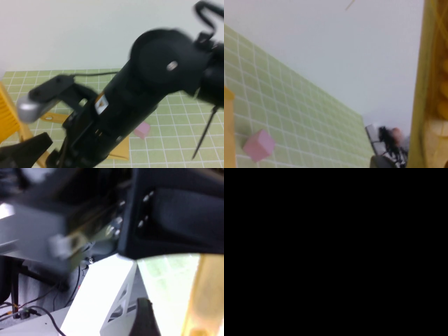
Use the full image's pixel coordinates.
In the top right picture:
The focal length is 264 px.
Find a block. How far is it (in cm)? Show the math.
Pixel: (258, 144)
Endpoints: (247, 154), (271, 137)
Apparent size = sqrt((271 - 247)^2 + (154 - 137)^2) = 29 px
Physical size: about 4.9 cm
Distance from the camera = focal length * physical size / apparent size = 264 * 4.9 / 29 = 44.6 cm
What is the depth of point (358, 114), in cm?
109.7
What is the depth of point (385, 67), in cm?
85.2
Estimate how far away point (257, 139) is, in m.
0.427
